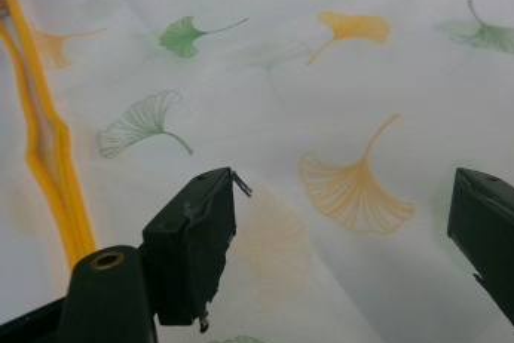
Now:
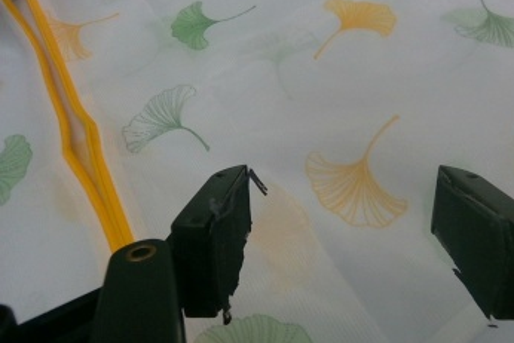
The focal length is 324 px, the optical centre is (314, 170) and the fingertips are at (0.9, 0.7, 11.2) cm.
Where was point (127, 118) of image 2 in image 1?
[104, 124]
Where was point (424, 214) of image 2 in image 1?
[434, 218]
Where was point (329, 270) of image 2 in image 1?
[326, 283]
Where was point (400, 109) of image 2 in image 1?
[399, 109]
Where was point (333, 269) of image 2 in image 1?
[332, 281]
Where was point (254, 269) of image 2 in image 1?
[239, 283]
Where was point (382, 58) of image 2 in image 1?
[377, 63]
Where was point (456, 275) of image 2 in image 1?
[478, 281]
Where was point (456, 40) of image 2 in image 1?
[452, 47]
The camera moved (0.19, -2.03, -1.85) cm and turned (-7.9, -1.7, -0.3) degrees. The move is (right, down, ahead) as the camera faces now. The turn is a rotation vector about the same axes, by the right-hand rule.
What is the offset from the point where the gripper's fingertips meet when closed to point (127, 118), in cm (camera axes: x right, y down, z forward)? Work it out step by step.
Same point in image 1: (104, 124)
Lens distortion: small
Without the rotation = (104, 124) rotated by (7.9, 1.7, 0.3) degrees = (112, 77)
Disparity in y = 77 - 118 = -41 px
Pixels from centre = 77 - 170 = -93 px
Depth = (focal length × move down - pixels from centre × move ahead) / disparity = (324 × (-2.03) - (-93) × (-1.85)) / (-41) = (-657.72 - 172.05) / (-41) = -829.77 / (-41) = 20.2 cm
Right of the camera ≈ -11.8 cm
Down from the camera ≈ -3.3 cm
From the fingertips = (right, down, depth) - fingertips = (-11.8, -3.3, 20.2) - (0.9, 0.7, 11.2) = (-12.7, -4.0, 9.0) cm
Between the fingers? no
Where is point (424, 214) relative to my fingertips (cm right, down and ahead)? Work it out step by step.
Same point in image 1: (434, 218)
Lens distortion: small
Without the rotation = (434, 218) rotated by (7.9, 1.7, 0.3) degrees = (444, 174)
Disparity in y = 174 - 214 = -40 px
Pixels from centre = 174 - 170 = 4 px
Depth = (focal length × move down - pixels from centre × move ahead) / disparity = (324 × (-2.03) - 4 × (-1.85)) / (-40) = (-657.72 - (-7.4)) / (-40) = -650.32 / (-40) = 16.3 cm
Right of the camera = (x - centre x) × depth / focal length = (424 - 314) × 16.3 / 324 = 5.5 cm
Down from the camera = (y - centre y) × depth / focal length = (214 - 170) × 16.3 / 324 = 2.2 cm
From the fingertips = (right, down, depth) - fingertips = (5.5, 2.2, 16.3) - (0.9, 0.7, 11.2) = (4.6, 1.5, 5.1) cm
Between the fingers? no
